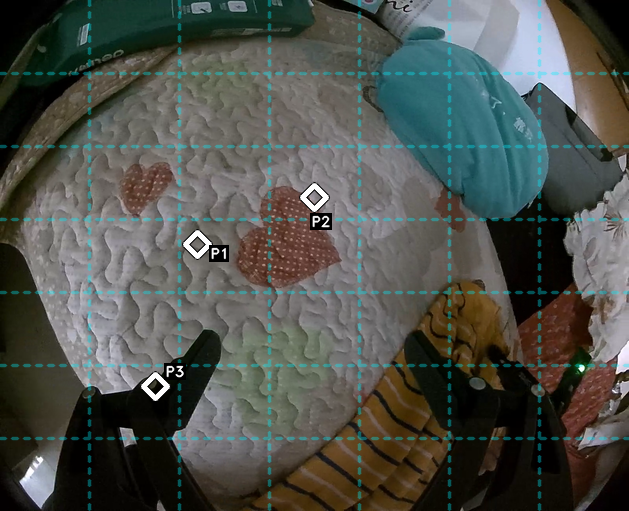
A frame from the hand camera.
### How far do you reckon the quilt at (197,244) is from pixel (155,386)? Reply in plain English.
I'd say 4.8 inches.

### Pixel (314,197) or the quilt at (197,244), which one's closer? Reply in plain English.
The closer one is the quilt at (197,244).

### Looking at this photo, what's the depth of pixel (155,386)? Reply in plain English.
2.4 inches.

